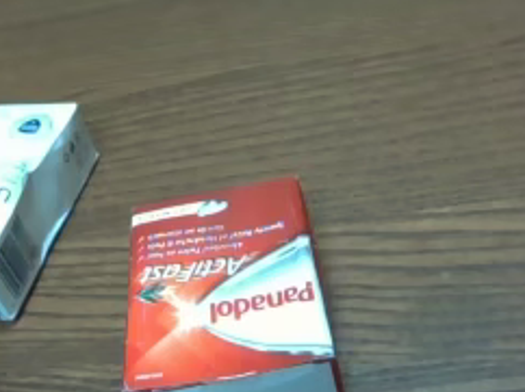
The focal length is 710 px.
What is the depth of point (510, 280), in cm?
26.5
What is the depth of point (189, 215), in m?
0.285
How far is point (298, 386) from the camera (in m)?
0.232
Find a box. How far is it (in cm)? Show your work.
Position in the image: (231, 349)
Opposite edges: (130, 325), (320, 290)
Span in pixels = sqrt((320 - 130)^2 + (325 - 290)^2) = 193 px
Real span: about 6.7 cm
Distance = focal length * real span / span in pixels = 710 * 6.7 / 193 = 24.6 cm
